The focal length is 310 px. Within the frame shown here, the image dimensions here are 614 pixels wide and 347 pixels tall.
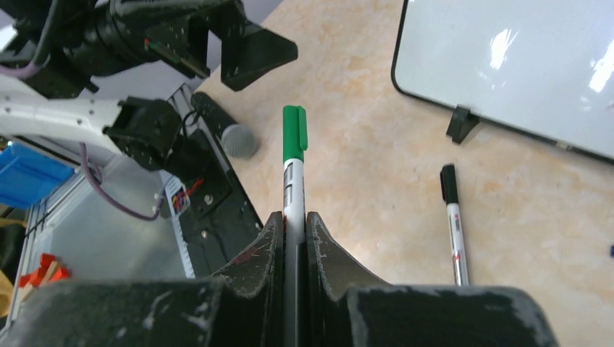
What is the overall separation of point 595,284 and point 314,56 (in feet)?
1.462

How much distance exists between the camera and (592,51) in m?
0.217

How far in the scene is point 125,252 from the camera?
0.534 metres

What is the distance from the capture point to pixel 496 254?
255 millimetres

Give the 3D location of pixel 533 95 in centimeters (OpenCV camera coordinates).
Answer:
(18.5, -6.6, 25.2)

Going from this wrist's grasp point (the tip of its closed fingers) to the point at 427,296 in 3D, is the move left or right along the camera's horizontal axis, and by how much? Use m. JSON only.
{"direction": "right", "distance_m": 0.017}

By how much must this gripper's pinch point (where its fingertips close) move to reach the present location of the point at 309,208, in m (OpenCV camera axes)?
(0.007, 0.019, 0.228)

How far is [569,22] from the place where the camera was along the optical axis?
22.3 cm

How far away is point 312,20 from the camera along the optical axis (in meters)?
0.569

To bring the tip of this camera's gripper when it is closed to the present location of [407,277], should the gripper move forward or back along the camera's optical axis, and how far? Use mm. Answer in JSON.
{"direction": "forward", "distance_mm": 134}

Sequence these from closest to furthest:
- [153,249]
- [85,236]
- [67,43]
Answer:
[67,43], [153,249], [85,236]

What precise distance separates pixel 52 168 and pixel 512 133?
102.2 centimetres

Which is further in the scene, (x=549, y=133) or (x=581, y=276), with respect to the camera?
(x=549, y=133)

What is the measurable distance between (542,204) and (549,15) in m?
0.146

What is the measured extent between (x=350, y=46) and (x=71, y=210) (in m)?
0.732

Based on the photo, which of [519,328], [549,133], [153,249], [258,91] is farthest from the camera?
[258,91]

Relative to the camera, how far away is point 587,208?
0.237m

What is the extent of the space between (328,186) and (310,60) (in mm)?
245

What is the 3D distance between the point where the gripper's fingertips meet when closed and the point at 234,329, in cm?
11.5

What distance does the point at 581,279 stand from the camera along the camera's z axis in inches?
8.67

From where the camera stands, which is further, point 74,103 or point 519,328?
point 74,103

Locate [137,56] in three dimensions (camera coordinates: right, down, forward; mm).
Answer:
(-147, -104, 270)

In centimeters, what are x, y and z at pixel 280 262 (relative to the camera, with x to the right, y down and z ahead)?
(-0.7, 2.3, 8.4)

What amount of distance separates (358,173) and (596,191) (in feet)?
0.679

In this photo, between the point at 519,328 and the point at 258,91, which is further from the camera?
the point at 258,91

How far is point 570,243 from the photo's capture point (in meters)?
0.233

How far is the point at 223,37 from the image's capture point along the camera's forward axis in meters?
0.286
